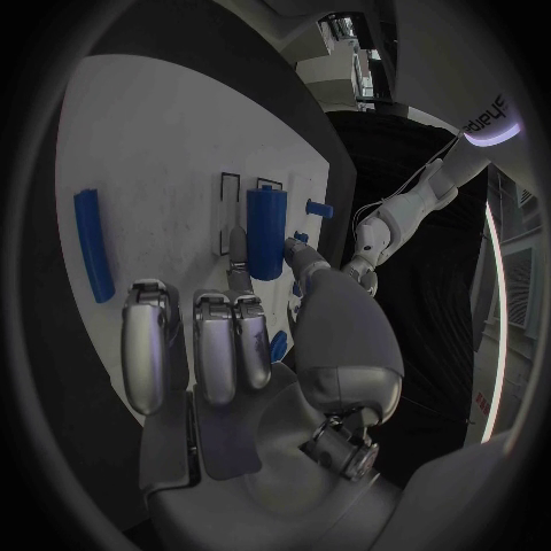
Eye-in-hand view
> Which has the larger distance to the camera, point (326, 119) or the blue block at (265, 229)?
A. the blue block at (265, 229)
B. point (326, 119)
B. point (326, 119)
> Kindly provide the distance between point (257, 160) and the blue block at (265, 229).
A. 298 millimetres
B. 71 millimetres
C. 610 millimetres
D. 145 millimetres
B. 71 millimetres
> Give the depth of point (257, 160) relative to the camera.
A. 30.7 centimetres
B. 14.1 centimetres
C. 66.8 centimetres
B. 14.1 centimetres
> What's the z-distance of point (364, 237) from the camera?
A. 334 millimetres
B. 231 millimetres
A. 334 millimetres
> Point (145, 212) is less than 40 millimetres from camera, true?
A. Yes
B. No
B. No
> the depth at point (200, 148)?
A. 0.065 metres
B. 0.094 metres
B. 0.094 metres
